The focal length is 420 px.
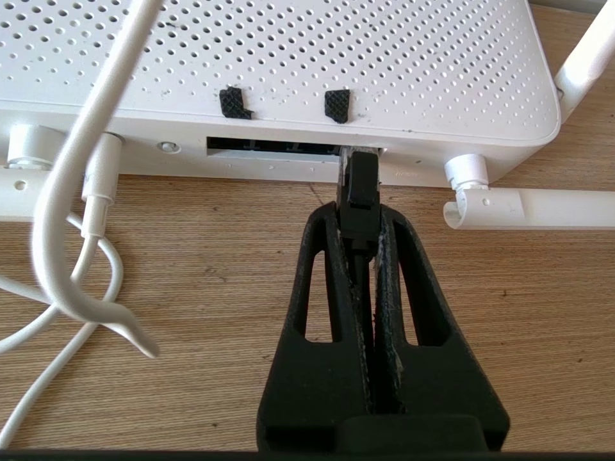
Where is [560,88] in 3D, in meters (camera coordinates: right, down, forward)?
(0.113, -0.063, 0.181)

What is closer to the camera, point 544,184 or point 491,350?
point 491,350

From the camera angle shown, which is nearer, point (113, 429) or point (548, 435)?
point (113, 429)

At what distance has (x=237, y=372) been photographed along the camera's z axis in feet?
0.444

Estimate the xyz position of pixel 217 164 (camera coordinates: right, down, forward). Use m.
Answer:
(-0.032, -0.024, 0.150)

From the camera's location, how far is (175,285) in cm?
14.2

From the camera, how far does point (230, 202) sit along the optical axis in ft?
0.512

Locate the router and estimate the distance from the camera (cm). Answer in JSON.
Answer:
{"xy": [230, 64], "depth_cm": 13.6}

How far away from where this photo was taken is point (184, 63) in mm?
133

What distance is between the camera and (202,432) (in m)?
0.128

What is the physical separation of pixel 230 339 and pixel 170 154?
0.066 meters

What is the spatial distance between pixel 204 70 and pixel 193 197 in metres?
0.045

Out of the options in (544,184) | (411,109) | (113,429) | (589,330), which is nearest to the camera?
(113,429)

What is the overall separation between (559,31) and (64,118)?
0.258 metres

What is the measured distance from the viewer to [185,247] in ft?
0.482

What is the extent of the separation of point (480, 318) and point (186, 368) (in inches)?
4.31

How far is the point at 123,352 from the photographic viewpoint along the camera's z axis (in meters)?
0.132

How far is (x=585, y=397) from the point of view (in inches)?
6.14

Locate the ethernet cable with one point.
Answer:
[359,193]
